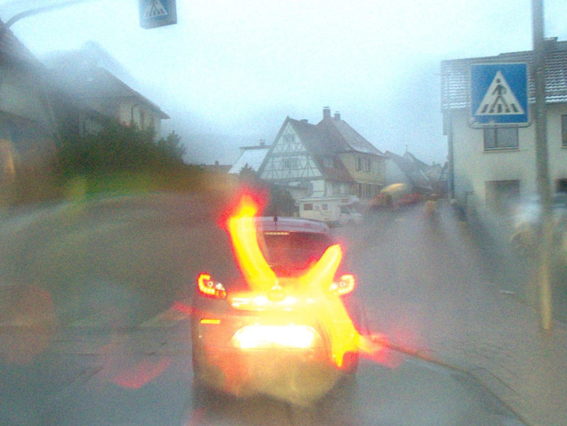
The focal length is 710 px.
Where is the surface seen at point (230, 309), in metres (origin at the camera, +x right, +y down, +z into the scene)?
(-0.47, 0.80, 6.23)

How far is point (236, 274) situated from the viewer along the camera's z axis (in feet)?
20.6

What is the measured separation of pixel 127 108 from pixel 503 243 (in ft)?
123

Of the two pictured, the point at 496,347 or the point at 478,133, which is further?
the point at 478,133

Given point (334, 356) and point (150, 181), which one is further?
point (150, 181)

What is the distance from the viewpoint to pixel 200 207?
30343 mm

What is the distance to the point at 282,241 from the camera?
6388 millimetres

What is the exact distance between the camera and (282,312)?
6.20 meters

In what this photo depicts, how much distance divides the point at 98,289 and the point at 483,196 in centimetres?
2296

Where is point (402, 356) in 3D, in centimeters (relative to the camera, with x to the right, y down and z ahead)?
(131, 150, 783)

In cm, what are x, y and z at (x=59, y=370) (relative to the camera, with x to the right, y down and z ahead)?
(-227, 151, 725)

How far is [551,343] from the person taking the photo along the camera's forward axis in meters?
7.89

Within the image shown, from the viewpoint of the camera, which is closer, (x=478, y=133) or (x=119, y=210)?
(x=478, y=133)

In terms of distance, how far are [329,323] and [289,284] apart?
480 mm

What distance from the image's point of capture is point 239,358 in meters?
6.13

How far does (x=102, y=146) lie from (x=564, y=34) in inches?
750

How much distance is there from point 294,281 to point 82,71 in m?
54.2

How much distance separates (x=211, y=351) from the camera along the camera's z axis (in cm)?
612

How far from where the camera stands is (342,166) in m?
79.1

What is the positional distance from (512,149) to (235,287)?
29.2 m

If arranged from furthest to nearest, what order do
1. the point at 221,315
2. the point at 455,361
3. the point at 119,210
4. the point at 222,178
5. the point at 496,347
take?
the point at 222,178 > the point at 119,210 > the point at 496,347 > the point at 455,361 > the point at 221,315

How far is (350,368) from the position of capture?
6248mm

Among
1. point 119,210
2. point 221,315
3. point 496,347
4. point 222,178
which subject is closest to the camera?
point 221,315
